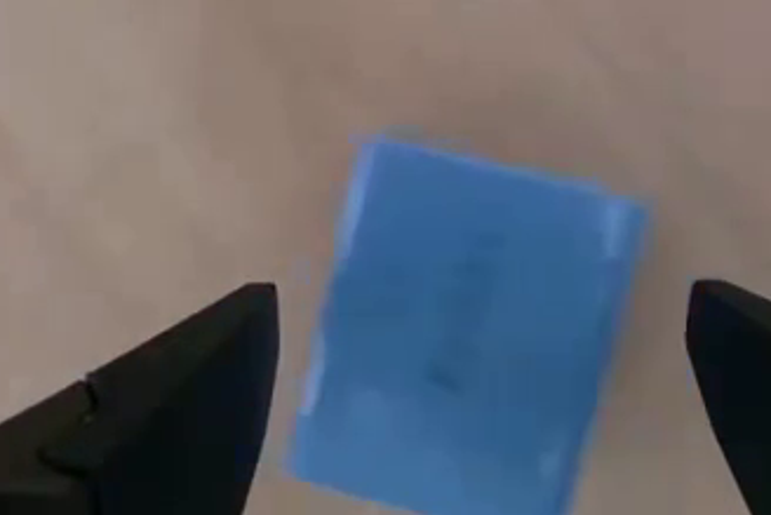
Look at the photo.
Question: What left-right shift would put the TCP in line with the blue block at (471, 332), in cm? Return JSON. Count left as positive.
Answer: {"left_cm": 0.3}

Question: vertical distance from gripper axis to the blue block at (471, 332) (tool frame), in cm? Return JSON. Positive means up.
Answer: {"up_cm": -0.3}

